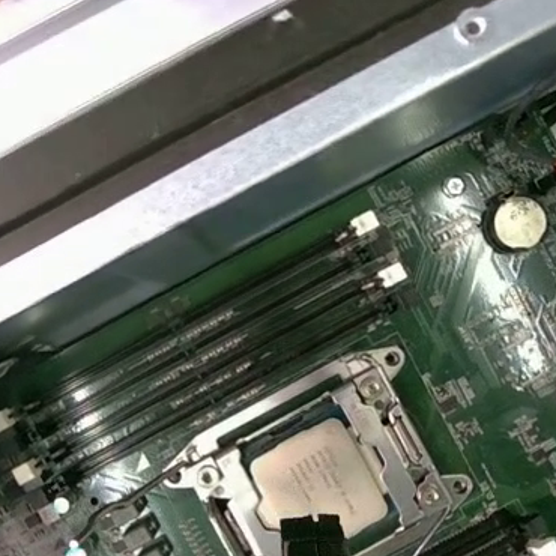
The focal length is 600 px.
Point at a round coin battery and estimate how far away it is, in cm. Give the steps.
Position in the image: (513, 220)
Edge pixels: (481, 223), (549, 223)
Apparent span = 549 - 481 = 68 px
Real span ≈ 2.5 cm
Depth = focal length × real span / apparent span = 600 × 2.5 / 68 = 22.1 cm
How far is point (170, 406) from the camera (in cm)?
22.6
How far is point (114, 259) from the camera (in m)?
0.078
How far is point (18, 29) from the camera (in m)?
0.248
